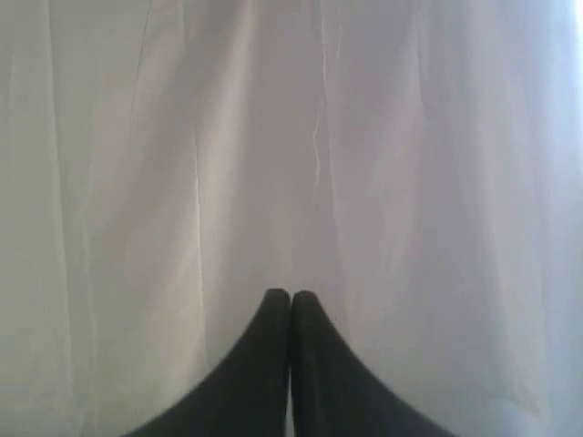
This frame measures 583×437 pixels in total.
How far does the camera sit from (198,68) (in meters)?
0.457

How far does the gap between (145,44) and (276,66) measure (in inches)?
5.27

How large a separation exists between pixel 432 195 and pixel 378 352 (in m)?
0.179

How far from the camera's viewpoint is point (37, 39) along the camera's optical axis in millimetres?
457

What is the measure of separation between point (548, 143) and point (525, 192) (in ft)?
0.198

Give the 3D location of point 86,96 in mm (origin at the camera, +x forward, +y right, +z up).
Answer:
(462, -208, 106)

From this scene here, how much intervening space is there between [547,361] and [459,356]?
0.095 m

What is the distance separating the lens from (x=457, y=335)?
48.8cm

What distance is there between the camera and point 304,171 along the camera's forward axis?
471 millimetres

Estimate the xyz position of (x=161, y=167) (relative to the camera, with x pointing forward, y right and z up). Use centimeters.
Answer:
(46.8, -13.4, 3.4)

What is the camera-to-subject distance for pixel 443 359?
489 mm

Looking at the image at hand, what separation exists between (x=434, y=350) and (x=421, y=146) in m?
0.221

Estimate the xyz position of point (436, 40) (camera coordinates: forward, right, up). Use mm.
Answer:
(468, 151, 165)

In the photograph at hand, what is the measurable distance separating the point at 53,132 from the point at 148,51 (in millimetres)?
128

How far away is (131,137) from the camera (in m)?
0.464

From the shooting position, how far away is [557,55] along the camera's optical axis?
47.2 centimetres

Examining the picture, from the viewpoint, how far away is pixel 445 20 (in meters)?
0.467

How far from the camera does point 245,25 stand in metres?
0.458
